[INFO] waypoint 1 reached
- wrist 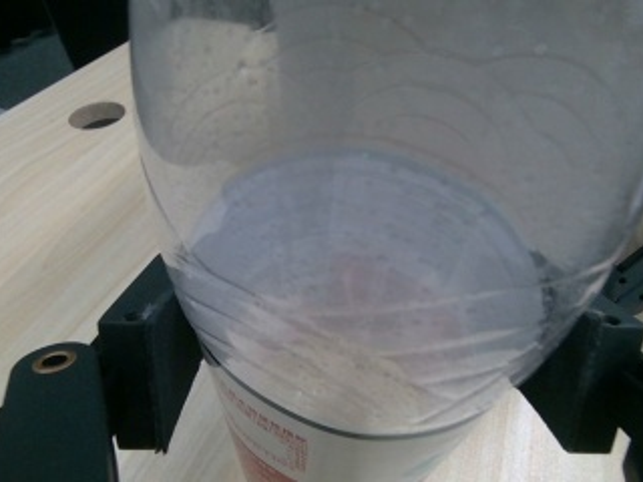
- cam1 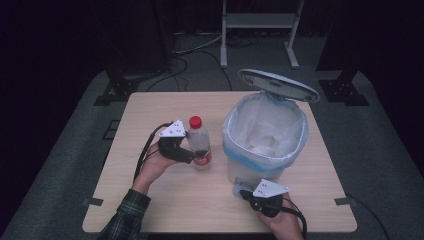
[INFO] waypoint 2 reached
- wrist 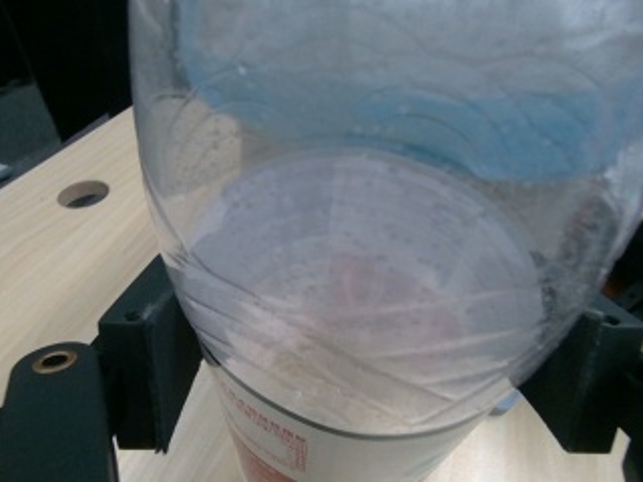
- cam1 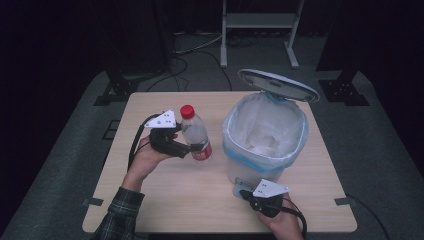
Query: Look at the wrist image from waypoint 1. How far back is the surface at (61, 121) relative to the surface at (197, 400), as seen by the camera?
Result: About 6.9 in
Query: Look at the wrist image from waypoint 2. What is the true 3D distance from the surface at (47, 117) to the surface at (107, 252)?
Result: About 75.3 in
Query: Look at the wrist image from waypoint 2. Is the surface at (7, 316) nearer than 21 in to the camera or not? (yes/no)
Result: Yes
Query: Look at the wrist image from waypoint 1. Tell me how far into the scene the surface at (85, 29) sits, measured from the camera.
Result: About 51.5 in
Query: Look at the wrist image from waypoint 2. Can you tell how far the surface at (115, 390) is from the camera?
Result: About 2.7 in
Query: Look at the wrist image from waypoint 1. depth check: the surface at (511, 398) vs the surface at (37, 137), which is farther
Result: The surface at (37, 137)
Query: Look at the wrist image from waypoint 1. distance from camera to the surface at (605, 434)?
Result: About 3.0 in
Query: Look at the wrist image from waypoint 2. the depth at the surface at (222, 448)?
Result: About 10.0 in
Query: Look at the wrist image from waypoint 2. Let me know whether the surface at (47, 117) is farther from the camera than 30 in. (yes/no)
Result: Yes
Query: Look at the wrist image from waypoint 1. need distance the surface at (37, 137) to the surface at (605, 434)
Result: About 16.9 in
